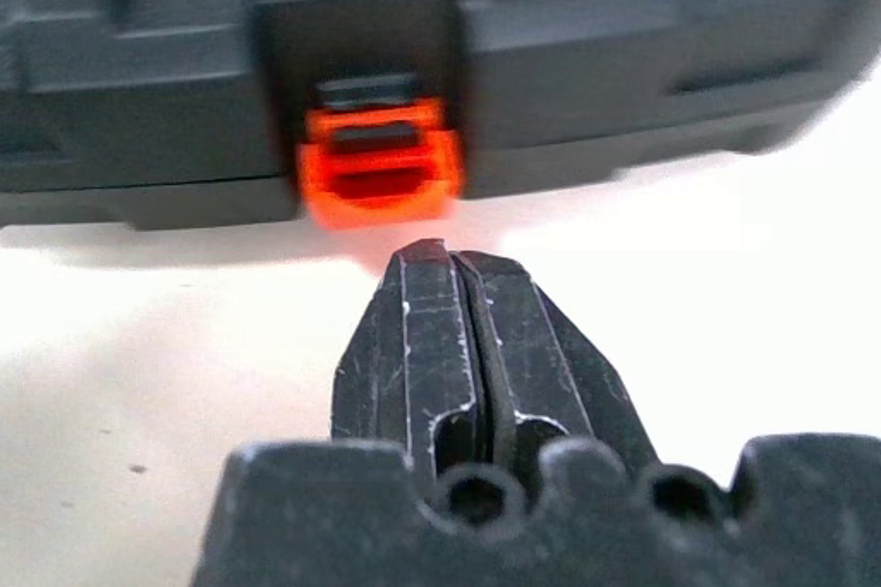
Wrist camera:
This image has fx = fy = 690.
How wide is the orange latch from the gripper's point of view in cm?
2.1 cm.
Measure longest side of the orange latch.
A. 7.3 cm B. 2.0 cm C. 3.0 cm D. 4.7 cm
C
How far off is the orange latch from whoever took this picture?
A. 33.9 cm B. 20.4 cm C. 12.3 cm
C
